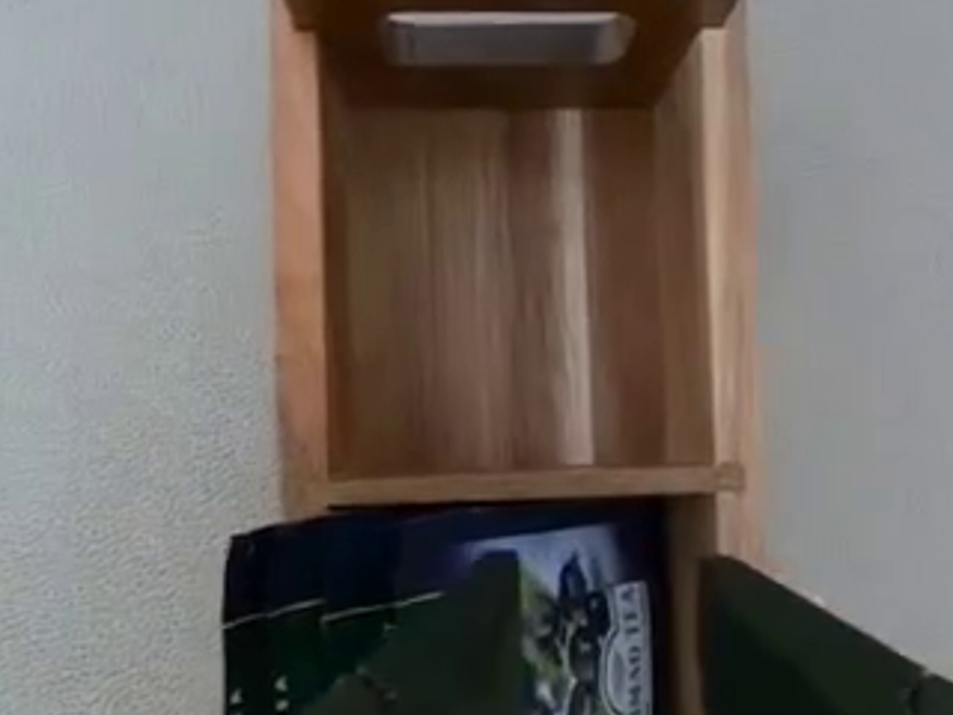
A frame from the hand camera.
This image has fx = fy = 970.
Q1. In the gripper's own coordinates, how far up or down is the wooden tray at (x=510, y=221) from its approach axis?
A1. Up: 2.9 centimeters

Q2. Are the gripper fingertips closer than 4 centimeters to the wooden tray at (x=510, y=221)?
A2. No

